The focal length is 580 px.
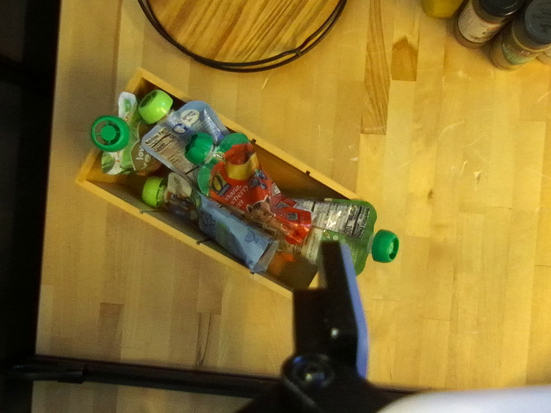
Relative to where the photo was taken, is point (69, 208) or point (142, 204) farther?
point (69, 208)

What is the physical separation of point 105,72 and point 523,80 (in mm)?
468

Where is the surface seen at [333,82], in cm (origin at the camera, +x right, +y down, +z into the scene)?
(6.5, -13.9, 64.5)

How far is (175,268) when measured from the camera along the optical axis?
0.66 m

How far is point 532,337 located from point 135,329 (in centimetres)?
44.2

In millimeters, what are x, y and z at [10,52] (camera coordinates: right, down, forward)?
(-393, -229, 863)

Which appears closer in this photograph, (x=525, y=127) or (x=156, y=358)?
(x=525, y=127)

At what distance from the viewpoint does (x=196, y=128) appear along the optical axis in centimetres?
56.2

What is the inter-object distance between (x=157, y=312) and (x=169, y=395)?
9.7cm

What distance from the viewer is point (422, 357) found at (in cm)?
63.6

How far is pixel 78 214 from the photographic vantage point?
26.53 inches

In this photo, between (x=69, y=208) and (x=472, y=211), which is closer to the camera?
(x=472, y=211)

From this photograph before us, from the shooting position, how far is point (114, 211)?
2.196 feet

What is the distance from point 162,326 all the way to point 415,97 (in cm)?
38.5

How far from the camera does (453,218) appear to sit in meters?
0.63

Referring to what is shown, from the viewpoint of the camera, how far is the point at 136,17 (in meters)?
0.67

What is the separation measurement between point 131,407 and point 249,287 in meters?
0.20

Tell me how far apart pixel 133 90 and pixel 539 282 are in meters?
0.47

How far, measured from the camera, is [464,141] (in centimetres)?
63.1

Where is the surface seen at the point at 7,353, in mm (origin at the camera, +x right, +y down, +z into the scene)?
(-398, 219, 859)

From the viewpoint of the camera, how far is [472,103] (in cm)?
63.0
